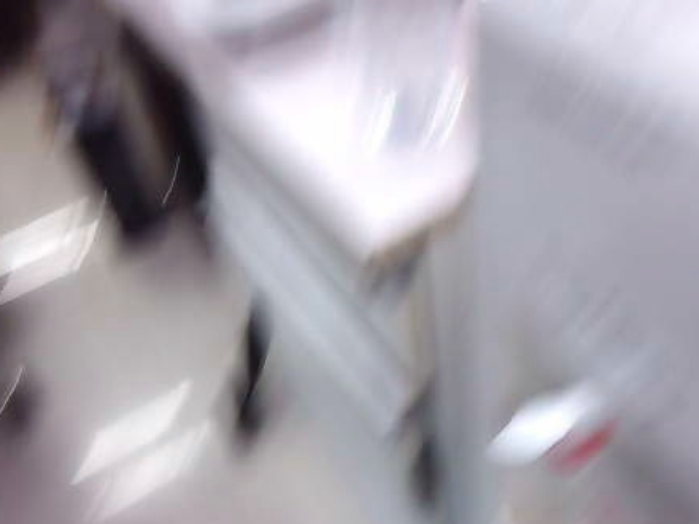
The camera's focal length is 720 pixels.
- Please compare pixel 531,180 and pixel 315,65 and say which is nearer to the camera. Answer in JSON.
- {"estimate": "pixel 531,180"}
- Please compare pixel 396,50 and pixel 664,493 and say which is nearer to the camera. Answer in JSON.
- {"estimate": "pixel 664,493"}
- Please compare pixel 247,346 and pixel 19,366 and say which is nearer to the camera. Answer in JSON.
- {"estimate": "pixel 247,346"}
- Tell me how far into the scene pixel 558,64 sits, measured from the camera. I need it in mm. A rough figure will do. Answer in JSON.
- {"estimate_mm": 244}
